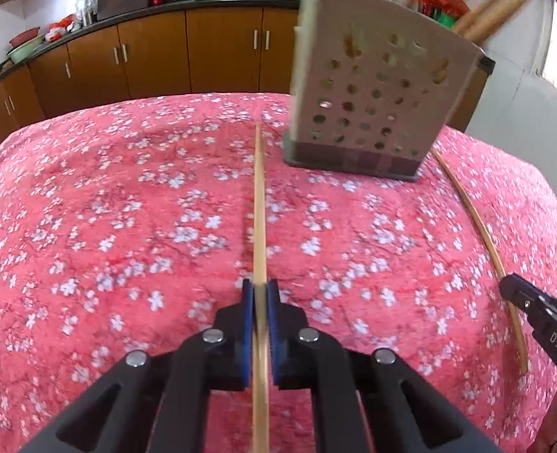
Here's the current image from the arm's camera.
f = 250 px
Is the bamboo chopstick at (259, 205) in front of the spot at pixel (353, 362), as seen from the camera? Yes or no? No
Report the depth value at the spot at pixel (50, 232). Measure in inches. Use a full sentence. The depth of the spot at pixel (50, 232) is 5.1 inches.
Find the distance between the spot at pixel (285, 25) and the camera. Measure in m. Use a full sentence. The range from the camera to the spot at pixel (285, 25) is 0.930 meters.
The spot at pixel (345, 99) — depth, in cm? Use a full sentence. The spot at pixel (345, 99) sits 15.1 centimeters from the camera.
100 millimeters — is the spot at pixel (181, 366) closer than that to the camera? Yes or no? Yes
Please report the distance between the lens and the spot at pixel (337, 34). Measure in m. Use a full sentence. The distance between the lens and the spot at pixel (337, 34) is 0.111 meters.
